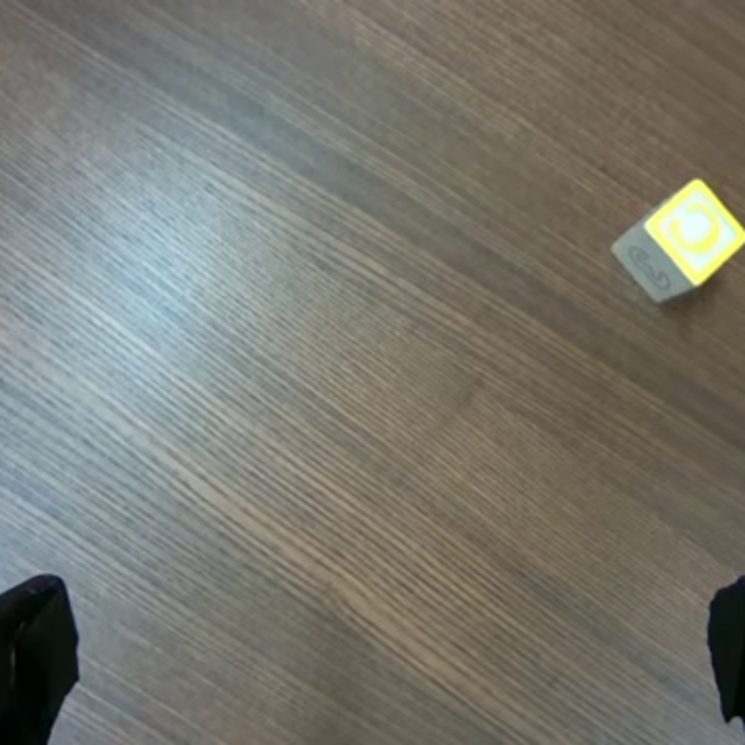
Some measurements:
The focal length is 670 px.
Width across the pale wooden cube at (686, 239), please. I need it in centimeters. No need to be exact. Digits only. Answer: 4
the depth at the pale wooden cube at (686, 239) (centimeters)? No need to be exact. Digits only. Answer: 24
